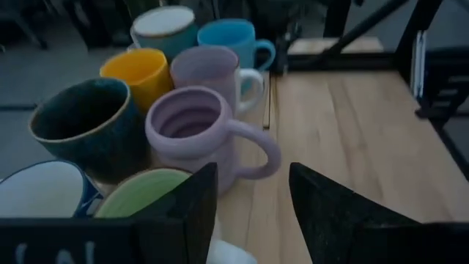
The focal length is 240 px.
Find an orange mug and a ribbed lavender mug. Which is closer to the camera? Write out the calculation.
Orange mug: pixel (137, 66), depth ≈ 33.6 cm
Ribbed lavender mug: pixel (183, 111), depth ≈ 26.2 cm
Comparison: 26.2 < 33.6
Closer to the camera: ribbed lavender mug
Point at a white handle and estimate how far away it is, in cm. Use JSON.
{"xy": [248, 73], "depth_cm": 29.9}
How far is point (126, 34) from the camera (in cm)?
255.5
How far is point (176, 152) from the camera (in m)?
0.206
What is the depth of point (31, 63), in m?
2.602
